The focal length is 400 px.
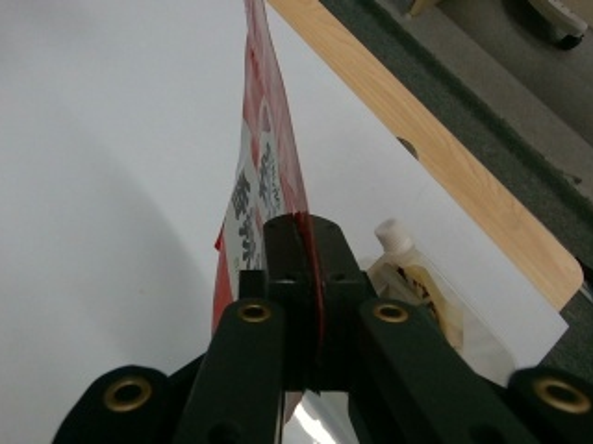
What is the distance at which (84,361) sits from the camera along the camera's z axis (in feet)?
1.043

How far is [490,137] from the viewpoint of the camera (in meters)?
1.374

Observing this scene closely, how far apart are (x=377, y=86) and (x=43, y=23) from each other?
411 mm

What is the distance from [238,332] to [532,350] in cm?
44.4

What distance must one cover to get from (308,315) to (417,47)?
1587 millimetres

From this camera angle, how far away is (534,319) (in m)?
0.436

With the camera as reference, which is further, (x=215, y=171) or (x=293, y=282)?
(x=215, y=171)

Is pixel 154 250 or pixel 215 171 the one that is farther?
pixel 215 171

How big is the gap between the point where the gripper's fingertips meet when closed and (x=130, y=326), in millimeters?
279

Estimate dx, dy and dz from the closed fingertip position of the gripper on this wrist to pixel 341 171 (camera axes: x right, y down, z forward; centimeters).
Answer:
(5.0, -6.2, 33.6)

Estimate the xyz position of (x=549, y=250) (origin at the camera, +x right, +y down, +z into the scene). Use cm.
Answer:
(29.7, 3.4, 49.9)

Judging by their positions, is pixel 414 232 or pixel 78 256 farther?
pixel 414 232

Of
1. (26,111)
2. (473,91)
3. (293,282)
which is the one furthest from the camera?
(473,91)

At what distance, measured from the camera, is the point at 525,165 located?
1.360 meters

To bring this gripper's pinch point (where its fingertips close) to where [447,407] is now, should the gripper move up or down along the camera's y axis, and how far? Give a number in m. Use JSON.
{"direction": "down", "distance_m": 0.017}

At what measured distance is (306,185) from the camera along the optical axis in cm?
43.2

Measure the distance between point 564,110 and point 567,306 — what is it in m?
0.724

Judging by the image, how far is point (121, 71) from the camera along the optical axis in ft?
1.425

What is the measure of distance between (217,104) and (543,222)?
1.198 m

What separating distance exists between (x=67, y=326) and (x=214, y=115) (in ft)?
0.845

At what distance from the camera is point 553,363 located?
112.7cm

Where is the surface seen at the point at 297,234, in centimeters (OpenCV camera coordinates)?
(0.0, 0.3, 10.6)

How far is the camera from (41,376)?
306mm

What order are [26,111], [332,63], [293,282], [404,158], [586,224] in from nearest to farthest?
[293,282]
[26,111]
[404,158]
[332,63]
[586,224]

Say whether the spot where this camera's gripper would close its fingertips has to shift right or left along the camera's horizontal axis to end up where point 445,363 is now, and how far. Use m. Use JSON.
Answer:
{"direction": "right", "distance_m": 0.023}

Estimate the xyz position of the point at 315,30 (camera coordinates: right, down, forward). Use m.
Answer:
(0.026, -0.262, 0.552)

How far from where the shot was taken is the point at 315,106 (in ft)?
1.560
